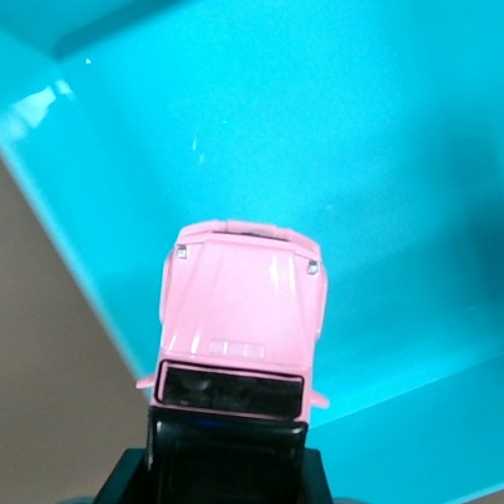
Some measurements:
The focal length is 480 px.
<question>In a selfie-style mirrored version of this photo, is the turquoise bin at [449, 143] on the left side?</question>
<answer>yes</answer>
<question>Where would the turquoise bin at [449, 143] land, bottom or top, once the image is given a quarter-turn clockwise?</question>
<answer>bottom</answer>
